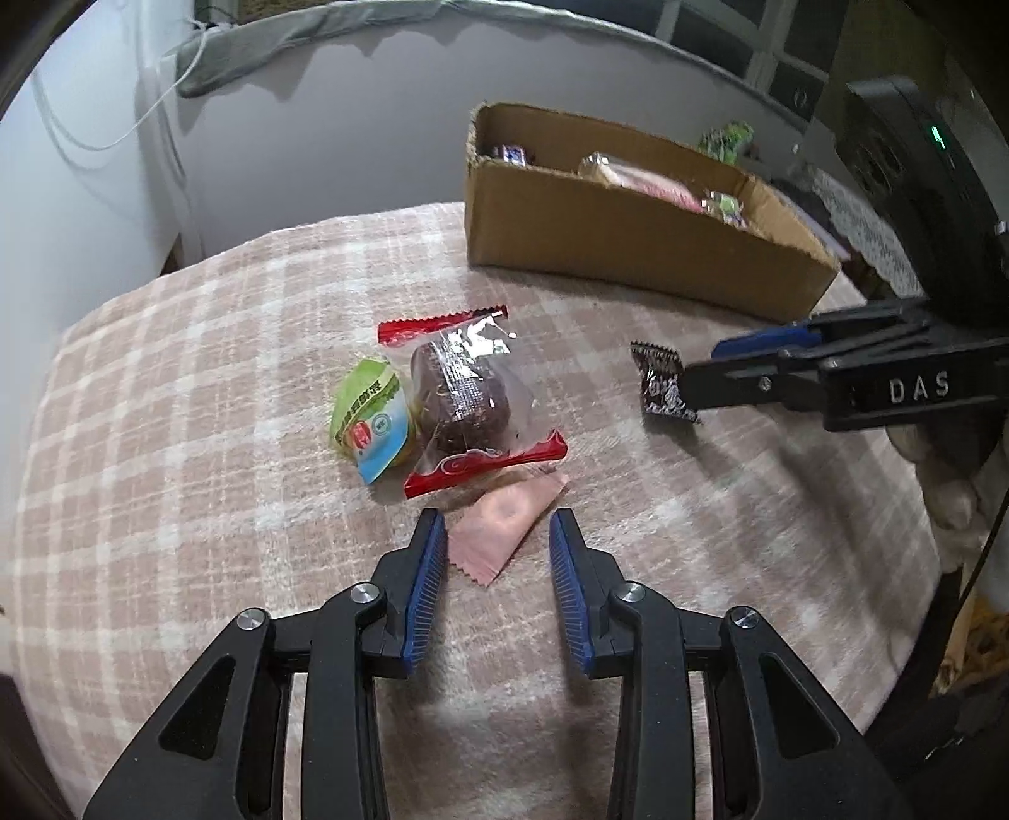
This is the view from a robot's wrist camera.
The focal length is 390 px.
[request] Tell me which of the cardboard box and the pink snack packet seen at (495,525) is more distant from the lens.
[reply] the cardboard box
[request] Can the hand, opened 10 millimetres, get around the pink snack packet seen at (495,525)? Reply YES or NO.
[reply] NO
[request] How far is the green packet seen at (373,428) to the dark snack seen at (660,366)?
[reply] ~129 millimetres
